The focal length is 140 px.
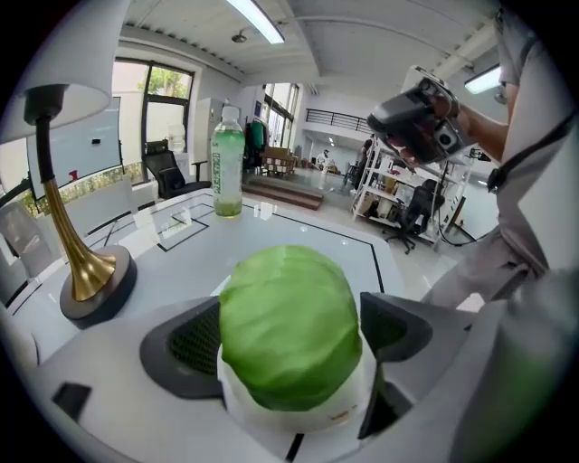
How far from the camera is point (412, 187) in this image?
1867 mm

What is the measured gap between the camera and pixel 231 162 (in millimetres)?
226

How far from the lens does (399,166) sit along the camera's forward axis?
76.07 inches

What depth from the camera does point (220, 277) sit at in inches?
6.45

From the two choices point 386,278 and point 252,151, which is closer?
point 386,278

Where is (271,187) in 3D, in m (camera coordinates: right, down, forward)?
(-0.466, -1.024, 3.111)

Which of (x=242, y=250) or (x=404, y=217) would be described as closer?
(x=242, y=250)

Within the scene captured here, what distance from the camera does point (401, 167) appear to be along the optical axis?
75.62 inches

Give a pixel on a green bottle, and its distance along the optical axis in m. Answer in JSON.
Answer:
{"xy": [226, 163], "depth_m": 0.226}

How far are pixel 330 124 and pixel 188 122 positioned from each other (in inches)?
234.37

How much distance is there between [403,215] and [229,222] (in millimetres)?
2248

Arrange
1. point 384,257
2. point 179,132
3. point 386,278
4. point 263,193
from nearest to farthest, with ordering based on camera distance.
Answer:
1. point 386,278
2. point 384,257
3. point 179,132
4. point 263,193

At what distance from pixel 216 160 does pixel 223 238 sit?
15.0 cm

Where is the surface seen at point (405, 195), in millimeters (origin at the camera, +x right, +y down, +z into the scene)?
(1965, -604, 1897)

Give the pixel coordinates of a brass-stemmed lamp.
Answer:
(85,270)

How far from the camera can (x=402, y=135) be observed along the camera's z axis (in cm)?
13.0

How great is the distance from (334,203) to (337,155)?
3917 millimetres

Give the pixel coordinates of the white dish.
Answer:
(348,410)

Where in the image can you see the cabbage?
[288, 321]

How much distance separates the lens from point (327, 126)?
5.38 meters

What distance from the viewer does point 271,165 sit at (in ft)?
11.39
